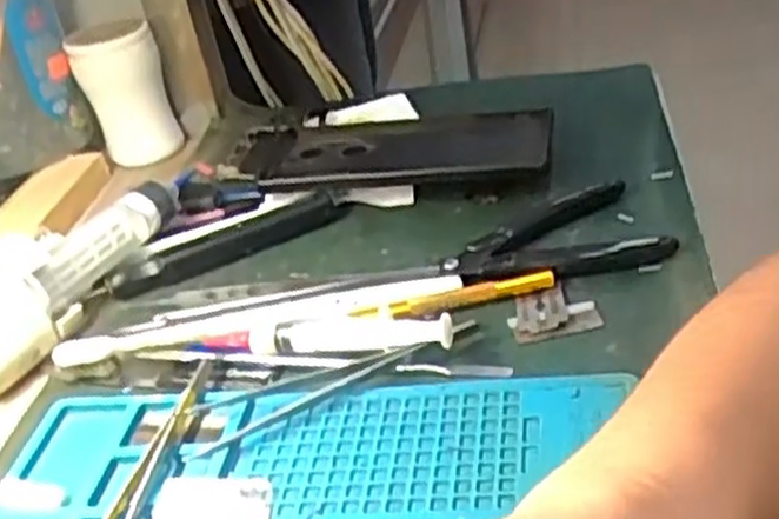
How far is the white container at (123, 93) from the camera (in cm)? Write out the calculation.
Edge pixels: (102, 23), (152, 164)
Physical span ≈ 10.1 cm
Span in the image = sqrt((152 - 102)^2 + (164 - 23)^2) = 150 px
Focal length ≈ 940 px
Distance = focal length * physical span / span in the image = 940 * 10.1 / 150 = 63.3 cm
